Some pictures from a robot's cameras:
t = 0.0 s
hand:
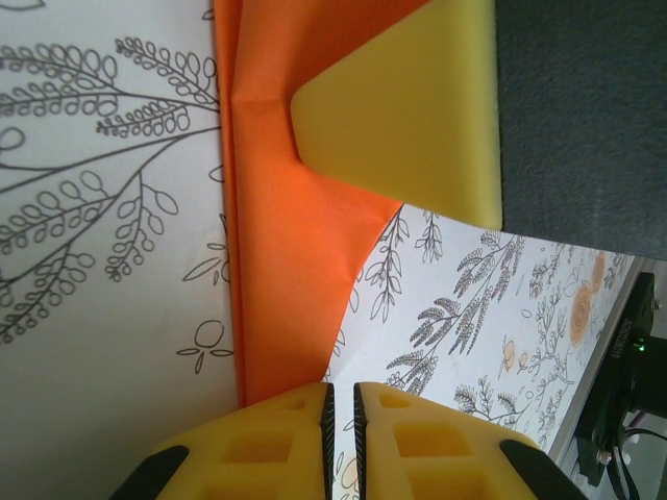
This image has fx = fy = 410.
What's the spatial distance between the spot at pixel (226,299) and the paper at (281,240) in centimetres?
1.6 cm.
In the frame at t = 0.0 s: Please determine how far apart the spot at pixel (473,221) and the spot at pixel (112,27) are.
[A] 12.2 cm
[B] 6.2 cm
B
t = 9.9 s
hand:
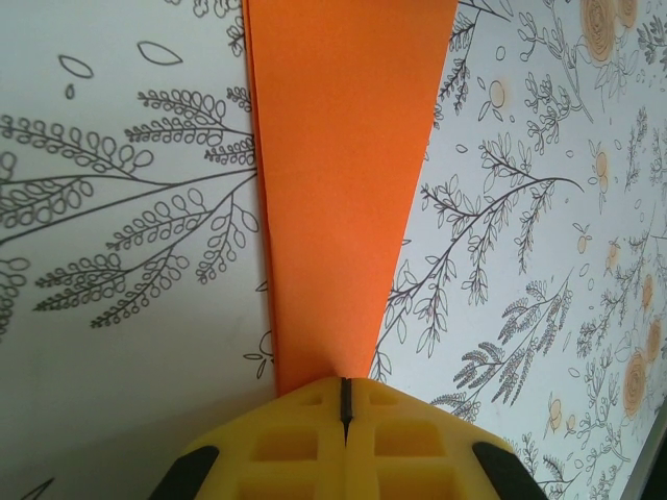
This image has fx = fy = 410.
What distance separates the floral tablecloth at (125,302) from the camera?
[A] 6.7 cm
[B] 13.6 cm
A
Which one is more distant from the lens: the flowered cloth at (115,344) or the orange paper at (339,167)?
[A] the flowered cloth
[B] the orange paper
B
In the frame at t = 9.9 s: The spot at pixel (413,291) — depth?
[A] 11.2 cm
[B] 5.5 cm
A
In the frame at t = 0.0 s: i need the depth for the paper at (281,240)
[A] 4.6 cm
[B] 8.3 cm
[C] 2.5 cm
B
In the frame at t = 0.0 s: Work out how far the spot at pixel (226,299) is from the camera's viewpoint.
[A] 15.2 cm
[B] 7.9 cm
B
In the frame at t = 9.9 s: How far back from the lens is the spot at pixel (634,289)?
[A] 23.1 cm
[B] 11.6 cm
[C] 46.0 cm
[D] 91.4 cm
A
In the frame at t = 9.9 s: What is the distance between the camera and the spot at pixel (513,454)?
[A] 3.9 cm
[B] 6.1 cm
B
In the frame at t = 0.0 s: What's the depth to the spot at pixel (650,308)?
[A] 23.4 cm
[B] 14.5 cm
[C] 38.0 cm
C
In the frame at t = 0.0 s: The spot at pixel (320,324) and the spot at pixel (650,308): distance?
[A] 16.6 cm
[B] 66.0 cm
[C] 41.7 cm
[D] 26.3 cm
C
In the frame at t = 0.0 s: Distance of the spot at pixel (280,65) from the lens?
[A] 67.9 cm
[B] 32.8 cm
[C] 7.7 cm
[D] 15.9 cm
C
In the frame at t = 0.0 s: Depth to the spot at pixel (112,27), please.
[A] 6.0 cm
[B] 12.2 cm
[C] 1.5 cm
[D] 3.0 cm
A
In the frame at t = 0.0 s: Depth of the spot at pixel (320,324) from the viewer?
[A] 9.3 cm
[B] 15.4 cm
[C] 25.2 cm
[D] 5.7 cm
A
